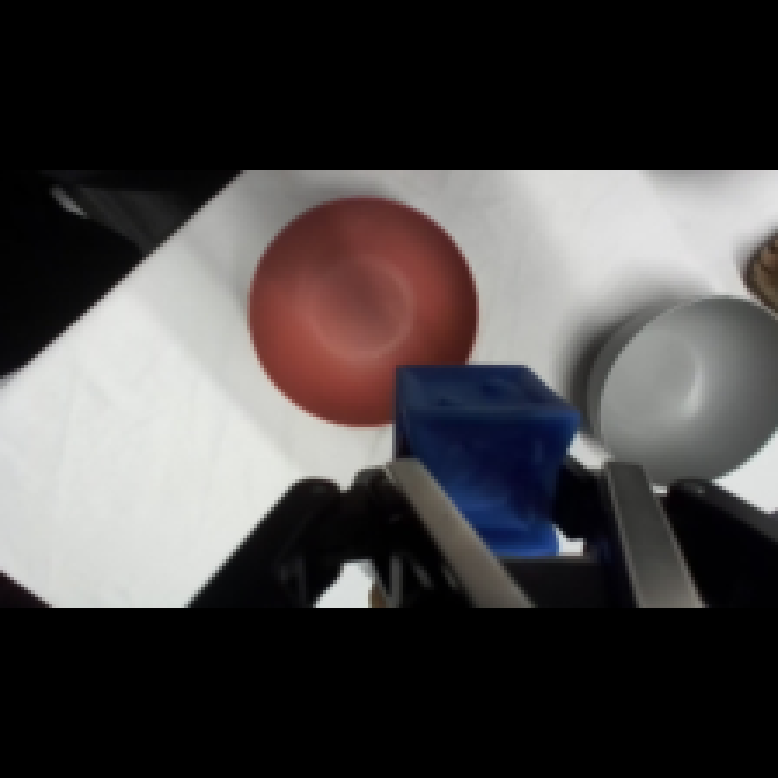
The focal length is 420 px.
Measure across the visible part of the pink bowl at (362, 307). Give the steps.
Real size ≈ 17.1 cm
Edge pixels: (271, 378), (446, 236)
Apparent size = sqrt((446 - 271)^2 + (378 - 236)^2) = 225 px
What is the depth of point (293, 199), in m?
0.340
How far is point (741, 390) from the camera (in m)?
0.387
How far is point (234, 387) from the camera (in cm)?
38.1
